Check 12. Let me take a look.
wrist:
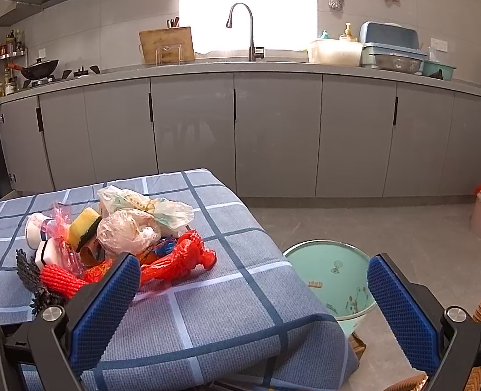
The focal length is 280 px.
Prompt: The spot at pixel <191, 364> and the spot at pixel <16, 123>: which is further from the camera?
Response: The spot at pixel <16, 123>

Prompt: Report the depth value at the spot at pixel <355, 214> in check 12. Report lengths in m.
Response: 1.5 metres

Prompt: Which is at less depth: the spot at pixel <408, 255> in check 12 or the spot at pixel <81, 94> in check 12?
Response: The spot at pixel <408, 255> in check 12

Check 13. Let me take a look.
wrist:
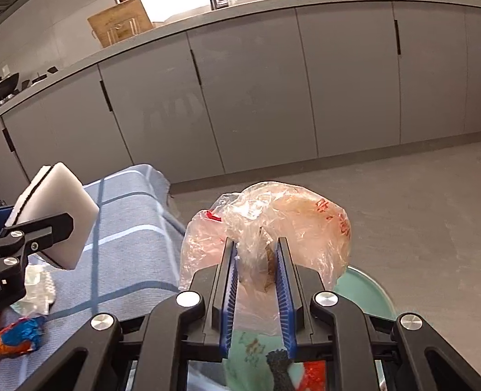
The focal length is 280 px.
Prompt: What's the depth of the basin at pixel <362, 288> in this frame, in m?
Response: 0.3 metres

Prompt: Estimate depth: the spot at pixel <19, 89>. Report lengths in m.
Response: 1.4 metres

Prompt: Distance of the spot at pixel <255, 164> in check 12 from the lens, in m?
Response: 1.4 metres

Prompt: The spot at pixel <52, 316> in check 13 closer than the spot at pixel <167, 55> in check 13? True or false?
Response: True

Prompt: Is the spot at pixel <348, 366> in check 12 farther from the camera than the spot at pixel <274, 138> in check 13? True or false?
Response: False

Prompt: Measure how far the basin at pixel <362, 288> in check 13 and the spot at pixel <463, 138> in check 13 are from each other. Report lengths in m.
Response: 1.3 metres

